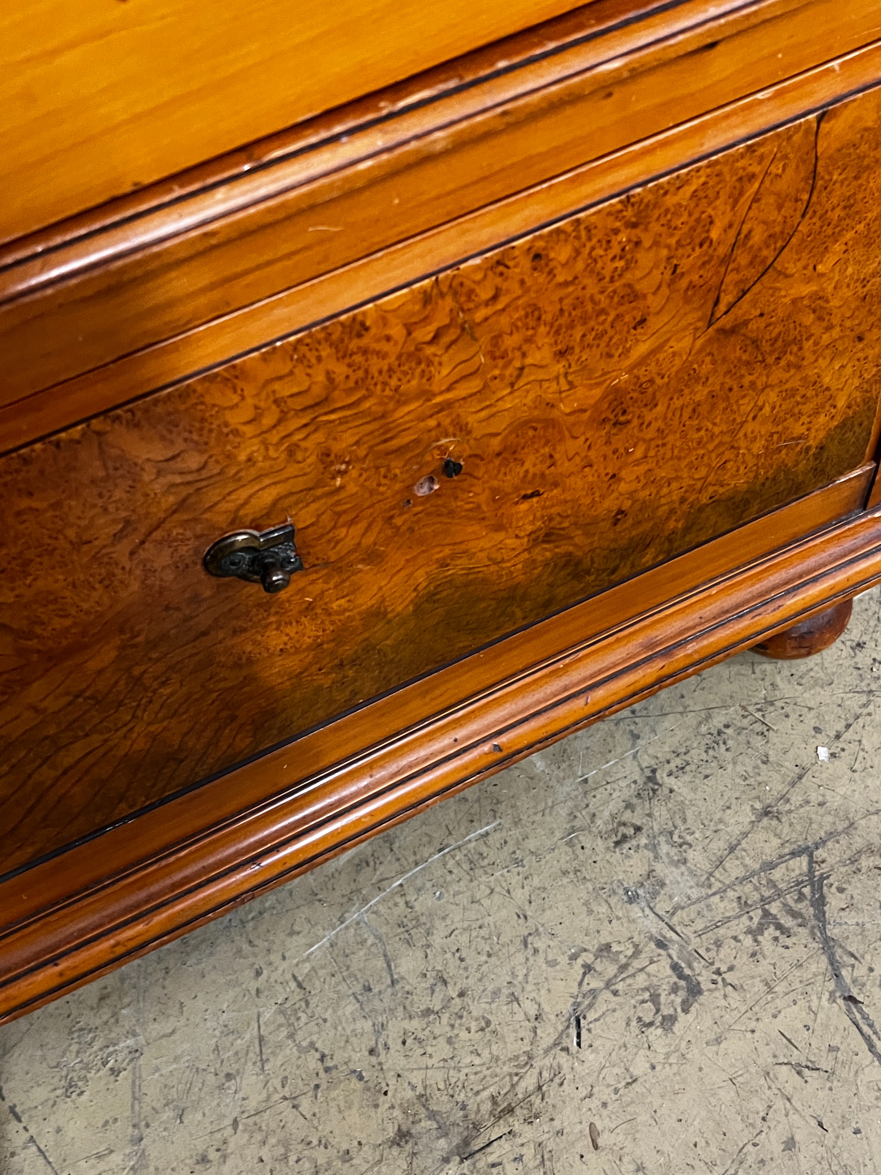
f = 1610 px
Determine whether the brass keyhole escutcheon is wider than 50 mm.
Nope.

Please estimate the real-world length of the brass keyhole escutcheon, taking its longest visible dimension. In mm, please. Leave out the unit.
51

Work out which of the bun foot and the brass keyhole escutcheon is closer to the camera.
brass keyhole escutcheon

